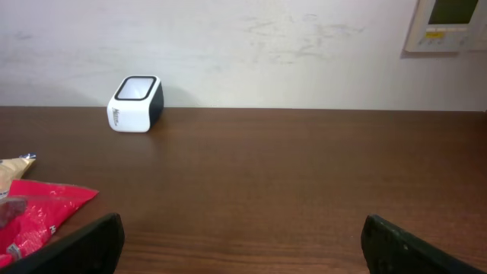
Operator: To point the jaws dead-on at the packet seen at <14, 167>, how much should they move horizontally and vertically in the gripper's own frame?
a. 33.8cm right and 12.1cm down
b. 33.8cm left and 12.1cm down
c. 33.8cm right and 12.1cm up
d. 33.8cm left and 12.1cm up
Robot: b. 33.8cm left and 12.1cm down
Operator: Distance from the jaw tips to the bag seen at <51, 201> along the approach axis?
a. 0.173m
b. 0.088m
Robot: a. 0.173m
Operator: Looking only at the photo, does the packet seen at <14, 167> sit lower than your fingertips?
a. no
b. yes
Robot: a. no
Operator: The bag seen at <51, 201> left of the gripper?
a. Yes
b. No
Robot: a. Yes
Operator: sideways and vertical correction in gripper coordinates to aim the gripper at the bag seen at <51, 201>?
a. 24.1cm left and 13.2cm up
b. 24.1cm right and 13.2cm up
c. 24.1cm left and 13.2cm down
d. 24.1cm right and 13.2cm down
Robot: c. 24.1cm left and 13.2cm down
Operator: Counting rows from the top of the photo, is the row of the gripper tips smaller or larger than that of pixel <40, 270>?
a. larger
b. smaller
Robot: b. smaller
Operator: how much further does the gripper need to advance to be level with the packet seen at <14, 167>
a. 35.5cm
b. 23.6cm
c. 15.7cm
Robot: b. 23.6cm
